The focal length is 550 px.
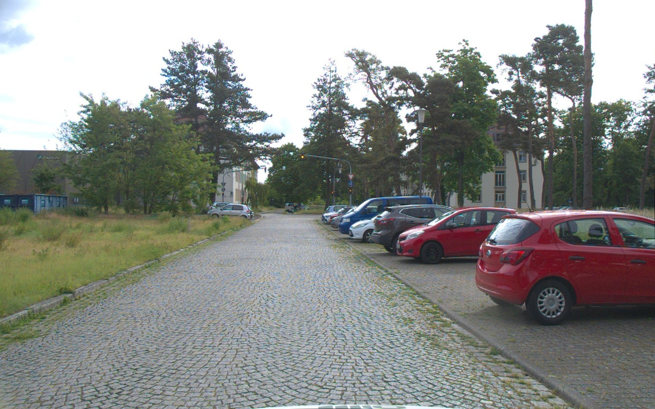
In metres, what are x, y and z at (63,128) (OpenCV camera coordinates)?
(-22.66, -5.82, 46.39)

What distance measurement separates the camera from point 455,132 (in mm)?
50794

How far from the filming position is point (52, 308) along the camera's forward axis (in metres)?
8.54

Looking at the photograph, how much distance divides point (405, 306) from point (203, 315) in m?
3.11

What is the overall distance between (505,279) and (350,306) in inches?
90.9

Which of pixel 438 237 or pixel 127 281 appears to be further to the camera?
pixel 438 237

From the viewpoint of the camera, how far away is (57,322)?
24.8ft

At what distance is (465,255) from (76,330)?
10685 mm

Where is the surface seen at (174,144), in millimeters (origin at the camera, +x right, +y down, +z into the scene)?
(-13994, -4799, 48717)

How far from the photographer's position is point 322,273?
1235cm

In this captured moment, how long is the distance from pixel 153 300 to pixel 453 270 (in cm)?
742

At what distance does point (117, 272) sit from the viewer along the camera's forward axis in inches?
478

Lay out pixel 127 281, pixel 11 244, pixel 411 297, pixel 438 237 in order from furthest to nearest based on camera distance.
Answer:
pixel 11 244
pixel 438 237
pixel 127 281
pixel 411 297

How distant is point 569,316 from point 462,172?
2157 inches

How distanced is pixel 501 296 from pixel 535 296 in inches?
20.6

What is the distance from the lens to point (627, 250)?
24.8 feet

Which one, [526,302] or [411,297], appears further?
[411,297]

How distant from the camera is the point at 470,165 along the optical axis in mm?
60584

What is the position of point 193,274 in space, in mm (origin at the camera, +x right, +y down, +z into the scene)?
(-3118, 1563, 12335)

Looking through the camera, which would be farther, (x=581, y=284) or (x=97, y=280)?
(x=97, y=280)

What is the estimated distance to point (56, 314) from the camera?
833 centimetres

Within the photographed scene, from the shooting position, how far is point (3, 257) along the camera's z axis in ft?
48.3

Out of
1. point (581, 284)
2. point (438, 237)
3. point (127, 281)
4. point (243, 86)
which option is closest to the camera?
point (581, 284)
